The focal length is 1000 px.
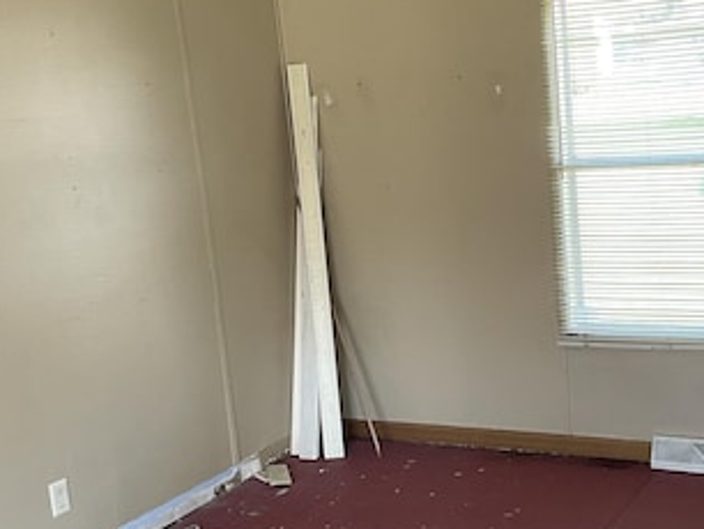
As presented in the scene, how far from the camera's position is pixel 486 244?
4.24 meters

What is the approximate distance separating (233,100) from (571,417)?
1.95 m

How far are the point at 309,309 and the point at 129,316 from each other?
1029mm

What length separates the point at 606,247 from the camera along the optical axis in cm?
397

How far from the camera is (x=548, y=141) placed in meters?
4.02

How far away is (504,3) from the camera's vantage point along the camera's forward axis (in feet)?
13.2

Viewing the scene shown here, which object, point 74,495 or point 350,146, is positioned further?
point 350,146

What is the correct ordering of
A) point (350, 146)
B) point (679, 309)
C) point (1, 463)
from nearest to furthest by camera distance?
point (1, 463) < point (679, 309) < point (350, 146)

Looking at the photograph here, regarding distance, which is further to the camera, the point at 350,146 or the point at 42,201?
the point at 350,146

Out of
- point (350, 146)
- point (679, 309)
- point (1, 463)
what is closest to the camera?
point (1, 463)

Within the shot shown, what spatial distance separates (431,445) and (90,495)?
158cm

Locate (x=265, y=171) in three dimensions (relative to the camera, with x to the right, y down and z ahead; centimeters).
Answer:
(-36, -40, 446)

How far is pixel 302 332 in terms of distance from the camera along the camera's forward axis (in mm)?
4582

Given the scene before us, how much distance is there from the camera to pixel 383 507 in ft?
12.6

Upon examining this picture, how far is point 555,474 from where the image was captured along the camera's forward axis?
398 cm

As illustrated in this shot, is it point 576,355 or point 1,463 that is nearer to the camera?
point 1,463

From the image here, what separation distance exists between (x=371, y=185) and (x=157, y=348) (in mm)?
1229

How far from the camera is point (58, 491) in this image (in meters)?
3.44

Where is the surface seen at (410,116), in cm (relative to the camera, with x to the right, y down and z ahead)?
(26, -64, 433)

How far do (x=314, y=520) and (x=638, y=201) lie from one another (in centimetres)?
177

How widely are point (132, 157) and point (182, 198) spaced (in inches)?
11.4

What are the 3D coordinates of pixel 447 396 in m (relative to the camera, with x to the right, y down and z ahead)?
(0.43, 0.60, 4.48)

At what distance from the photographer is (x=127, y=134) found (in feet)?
12.3
